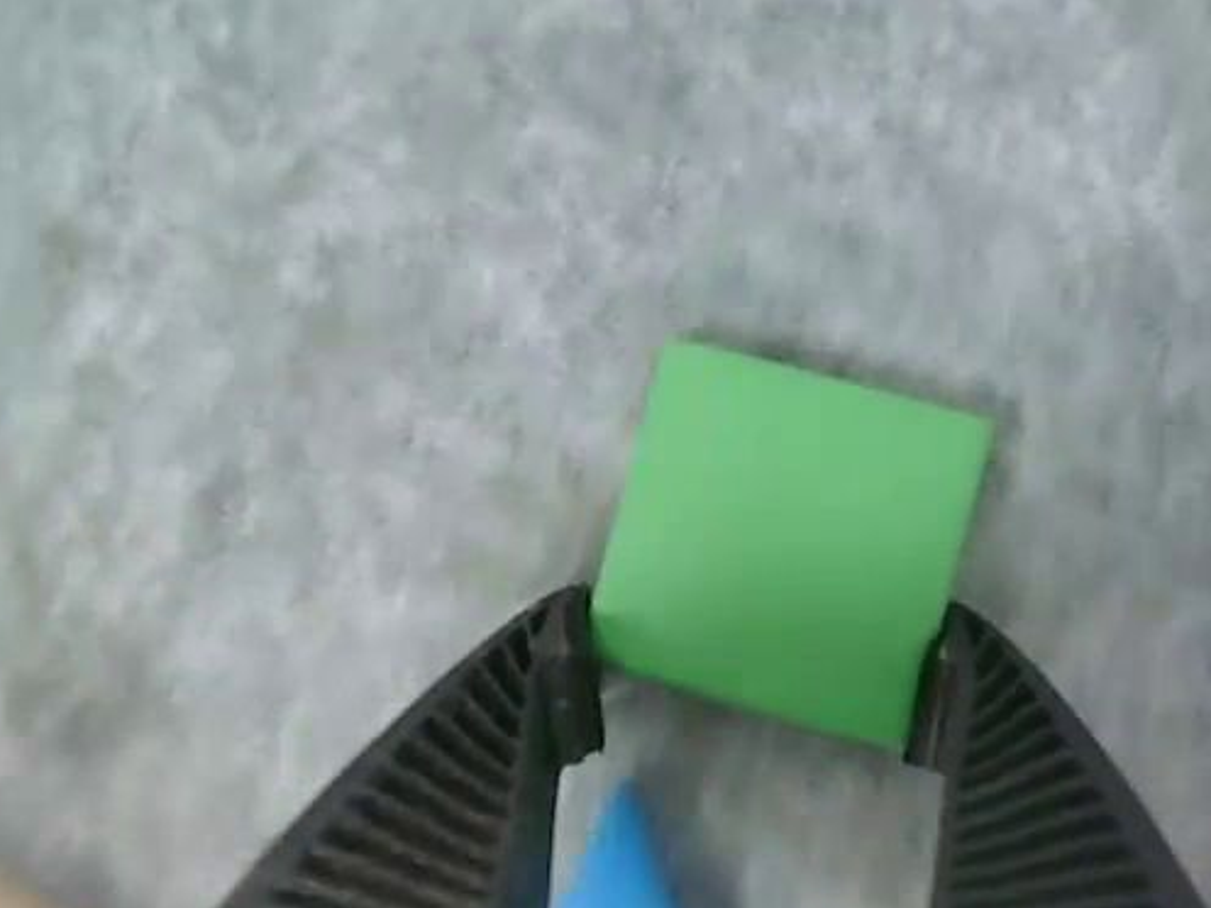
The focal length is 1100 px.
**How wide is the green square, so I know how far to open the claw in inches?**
Probably around 1.4 inches.

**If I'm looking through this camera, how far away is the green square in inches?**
The green square sits about 4.5 inches away.

